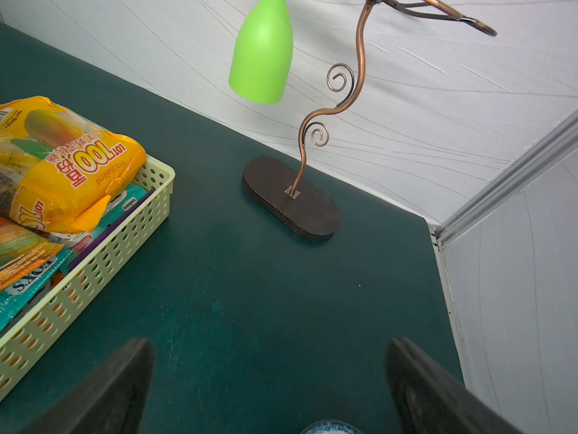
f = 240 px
Operator: From fingertips to the yellow candy bag at (25, 157), what's the distance in millimeters? Answer in JSON.
Robot: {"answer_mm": 302}
Operator: From fingertips to the basket at (69, 299), what's the distance in millimeters? Answer in JSON.
Robot: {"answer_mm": 256}
